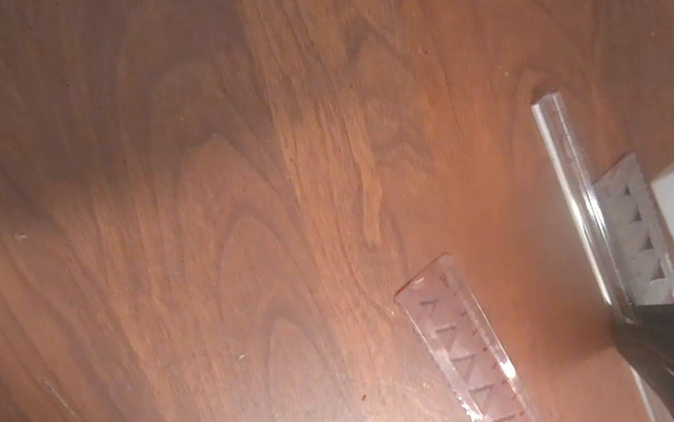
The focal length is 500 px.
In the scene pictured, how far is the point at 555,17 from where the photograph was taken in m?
0.219

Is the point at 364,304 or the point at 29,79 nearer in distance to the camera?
the point at 29,79

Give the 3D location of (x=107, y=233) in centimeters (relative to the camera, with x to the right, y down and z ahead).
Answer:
(-7.1, 0.9, 18.0)

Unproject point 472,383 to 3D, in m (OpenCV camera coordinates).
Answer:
(0.062, 0.074, 0.213)

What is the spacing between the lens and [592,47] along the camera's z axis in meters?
0.223

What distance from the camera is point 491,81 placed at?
212 mm

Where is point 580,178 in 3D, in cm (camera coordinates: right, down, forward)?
(11.5, -1.5, 22.4)

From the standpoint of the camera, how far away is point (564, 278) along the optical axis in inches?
8.80

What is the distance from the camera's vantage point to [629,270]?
0.232 metres

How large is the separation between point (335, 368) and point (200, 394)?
0.050 metres

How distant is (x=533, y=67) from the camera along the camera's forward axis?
216 mm

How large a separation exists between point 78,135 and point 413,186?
112mm

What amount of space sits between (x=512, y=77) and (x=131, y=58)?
141 millimetres

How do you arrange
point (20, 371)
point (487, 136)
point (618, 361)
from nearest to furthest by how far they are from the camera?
1. point (20, 371)
2. point (487, 136)
3. point (618, 361)

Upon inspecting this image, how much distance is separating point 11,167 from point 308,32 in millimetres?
100

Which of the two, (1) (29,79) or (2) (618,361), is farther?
(2) (618,361)

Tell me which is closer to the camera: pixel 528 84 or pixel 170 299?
pixel 170 299

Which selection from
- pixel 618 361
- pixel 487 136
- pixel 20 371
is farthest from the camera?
pixel 618 361

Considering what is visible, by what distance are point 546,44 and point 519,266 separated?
91 mm

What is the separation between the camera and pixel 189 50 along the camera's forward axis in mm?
185

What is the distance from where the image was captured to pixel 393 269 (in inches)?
8.00

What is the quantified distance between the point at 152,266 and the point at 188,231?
0.052 ft

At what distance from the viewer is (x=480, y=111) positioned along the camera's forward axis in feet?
0.692
